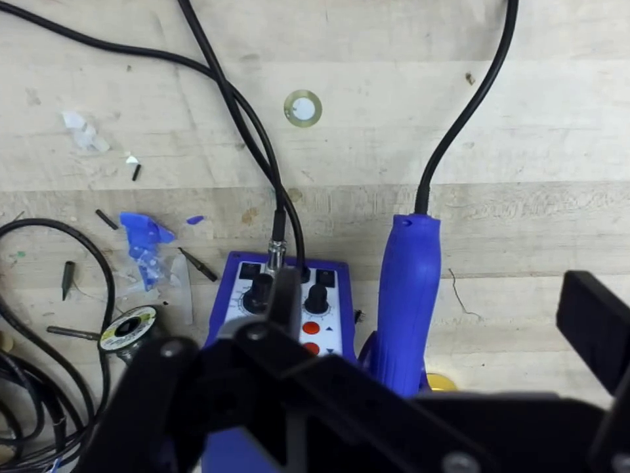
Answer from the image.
### Which is further off, the point at (x=119, y=284) or the handle at (x=408, y=296)?
[A] the point at (x=119, y=284)
[B] the handle at (x=408, y=296)
[A] the point at (x=119, y=284)

### Which is further off, the point at (x=288, y=435) or the point at (x=42, y=160)?
[A] the point at (x=288, y=435)
[B] the point at (x=42, y=160)
[B] the point at (x=42, y=160)

### Which is further off, the point at (x=142, y=441) or the point at (x=161, y=265)?
[A] the point at (x=142, y=441)
[B] the point at (x=161, y=265)
[B] the point at (x=161, y=265)

